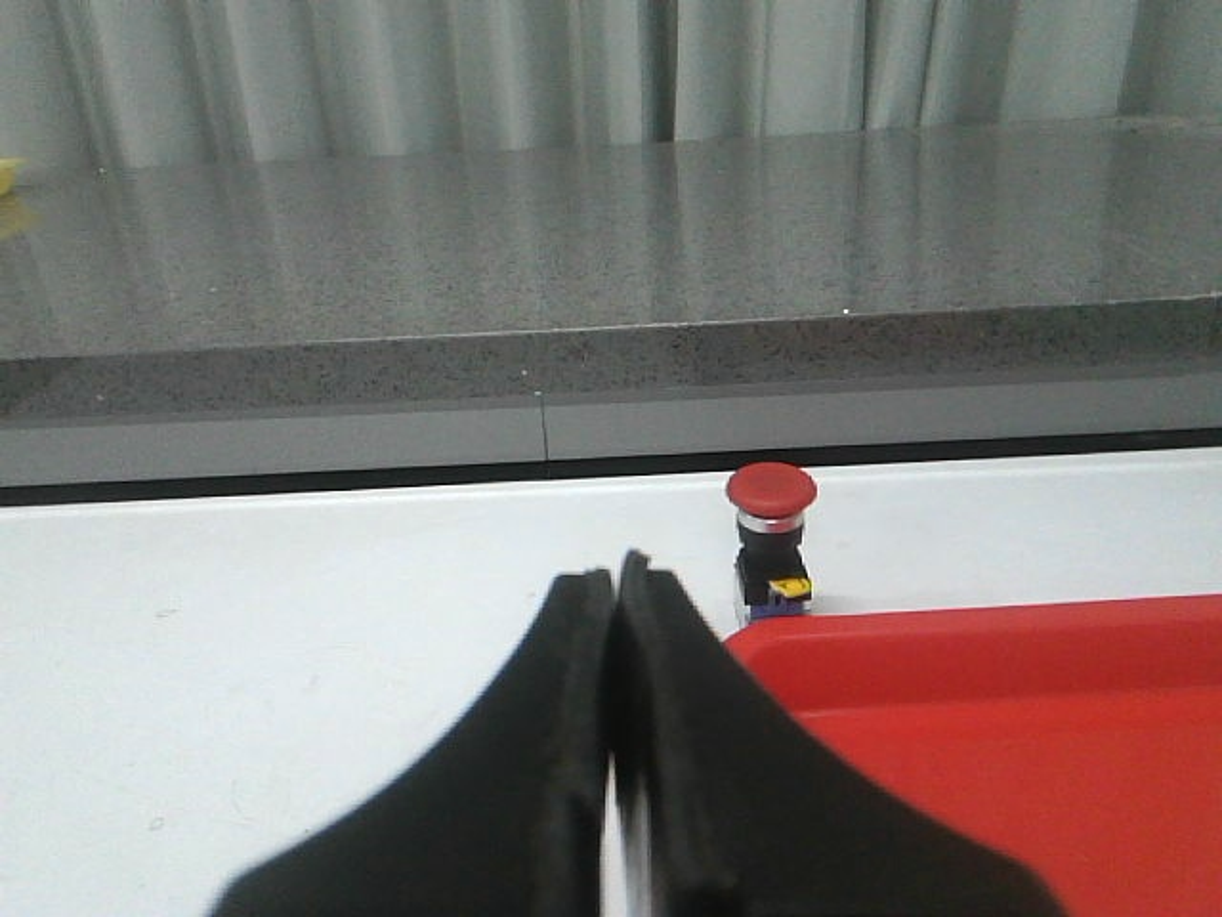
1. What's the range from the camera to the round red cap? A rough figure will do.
16in
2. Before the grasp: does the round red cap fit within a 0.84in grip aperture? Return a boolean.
False
